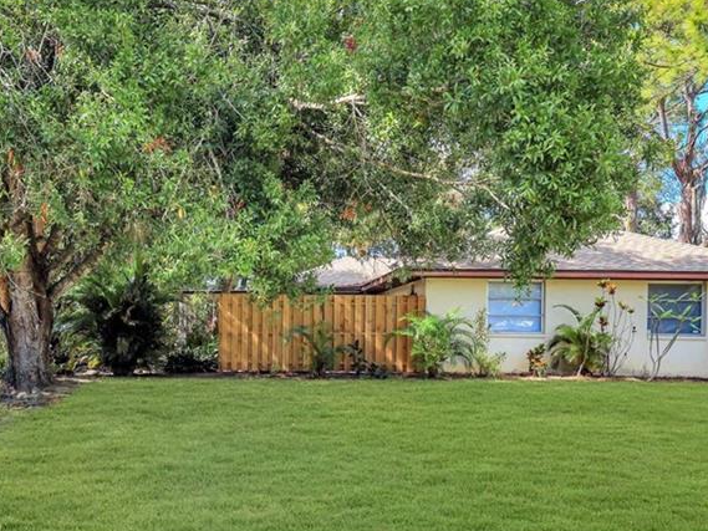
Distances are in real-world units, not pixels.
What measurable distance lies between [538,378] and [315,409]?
5967mm

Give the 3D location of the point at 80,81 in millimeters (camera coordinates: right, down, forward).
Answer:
(-2437, -1640, 6634)

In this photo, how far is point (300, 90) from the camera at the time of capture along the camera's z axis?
7127mm

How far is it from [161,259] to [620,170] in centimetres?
428

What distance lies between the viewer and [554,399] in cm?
1162

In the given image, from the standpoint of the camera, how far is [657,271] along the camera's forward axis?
15.9 meters

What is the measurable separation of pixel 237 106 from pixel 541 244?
305 cm

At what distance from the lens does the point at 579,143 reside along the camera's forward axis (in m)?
6.11

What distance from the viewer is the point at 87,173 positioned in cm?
629

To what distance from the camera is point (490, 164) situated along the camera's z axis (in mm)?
7239

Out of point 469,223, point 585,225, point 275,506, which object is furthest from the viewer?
point 469,223

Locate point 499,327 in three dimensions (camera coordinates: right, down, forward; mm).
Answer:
(2929, 1302, 15985)

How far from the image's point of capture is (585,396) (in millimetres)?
12095

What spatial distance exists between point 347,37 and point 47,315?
7129mm

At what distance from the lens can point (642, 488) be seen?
21.9 ft

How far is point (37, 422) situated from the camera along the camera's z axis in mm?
8944

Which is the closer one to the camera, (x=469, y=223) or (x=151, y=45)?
(x=151, y=45)

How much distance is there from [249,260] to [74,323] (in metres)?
9.56

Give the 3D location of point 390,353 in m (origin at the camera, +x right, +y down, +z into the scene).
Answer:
(0.71, 1.82, 15.62)

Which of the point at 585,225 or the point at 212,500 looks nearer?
the point at 212,500

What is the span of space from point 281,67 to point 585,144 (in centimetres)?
283

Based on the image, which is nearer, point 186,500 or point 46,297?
point 186,500

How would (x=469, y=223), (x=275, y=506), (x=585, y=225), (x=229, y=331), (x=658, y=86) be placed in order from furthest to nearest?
(x=658, y=86) → (x=229, y=331) → (x=469, y=223) → (x=585, y=225) → (x=275, y=506)
